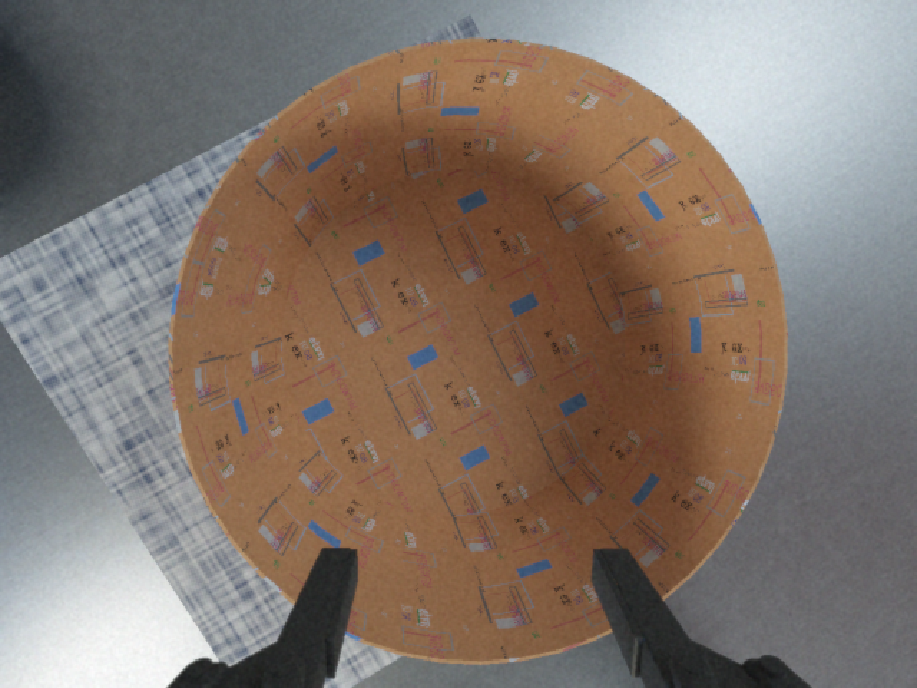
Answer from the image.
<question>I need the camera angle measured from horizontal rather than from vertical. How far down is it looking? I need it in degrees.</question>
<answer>83</answer>
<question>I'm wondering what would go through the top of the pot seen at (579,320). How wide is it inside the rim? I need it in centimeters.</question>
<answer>25.7</answer>
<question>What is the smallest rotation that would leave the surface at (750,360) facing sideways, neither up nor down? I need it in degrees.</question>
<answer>1</answer>
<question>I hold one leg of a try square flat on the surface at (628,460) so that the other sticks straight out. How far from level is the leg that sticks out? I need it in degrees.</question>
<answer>9</answer>
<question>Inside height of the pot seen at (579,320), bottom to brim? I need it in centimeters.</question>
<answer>13.9</answer>
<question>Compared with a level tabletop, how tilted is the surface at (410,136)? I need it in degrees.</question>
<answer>82</answer>
